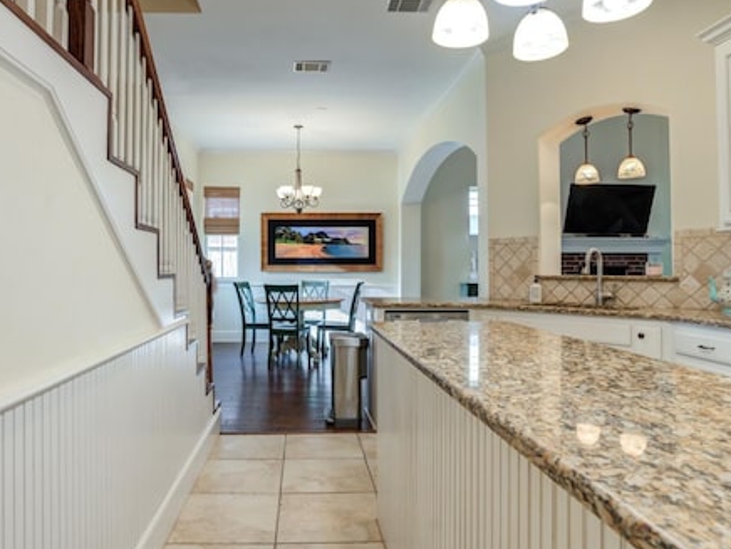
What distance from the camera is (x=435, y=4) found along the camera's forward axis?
11.4 feet

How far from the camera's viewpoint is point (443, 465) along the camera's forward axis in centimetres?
132

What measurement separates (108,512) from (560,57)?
3963 millimetres

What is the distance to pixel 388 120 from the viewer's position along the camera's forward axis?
6170mm

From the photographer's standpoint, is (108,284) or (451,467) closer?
(451,467)

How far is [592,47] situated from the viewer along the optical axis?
377 centimetres

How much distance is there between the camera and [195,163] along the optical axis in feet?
23.7

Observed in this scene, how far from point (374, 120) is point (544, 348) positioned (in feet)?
16.5

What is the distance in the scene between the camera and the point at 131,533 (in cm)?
181

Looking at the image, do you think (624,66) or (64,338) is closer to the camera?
(64,338)

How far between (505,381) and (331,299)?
17.4 feet

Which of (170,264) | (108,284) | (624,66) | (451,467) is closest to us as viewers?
(451,467)

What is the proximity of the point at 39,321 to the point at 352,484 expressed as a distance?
202cm

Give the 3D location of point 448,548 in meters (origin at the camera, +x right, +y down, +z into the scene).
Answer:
(0.19, 0.64, 1.28)

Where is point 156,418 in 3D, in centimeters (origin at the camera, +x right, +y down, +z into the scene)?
(-88, 60, 212)

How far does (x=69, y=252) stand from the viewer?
1378 mm

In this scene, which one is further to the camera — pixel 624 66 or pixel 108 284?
pixel 624 66

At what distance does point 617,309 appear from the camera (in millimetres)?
3396

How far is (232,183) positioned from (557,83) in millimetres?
4944

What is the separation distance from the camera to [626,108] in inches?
148

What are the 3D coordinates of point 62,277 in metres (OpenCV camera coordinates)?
(-0.83, 0.01, 1.34)

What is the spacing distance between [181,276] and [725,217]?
298cm

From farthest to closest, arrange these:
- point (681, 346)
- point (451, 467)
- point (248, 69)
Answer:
point (248, 69)
point (681, 346)
point (451, 467)
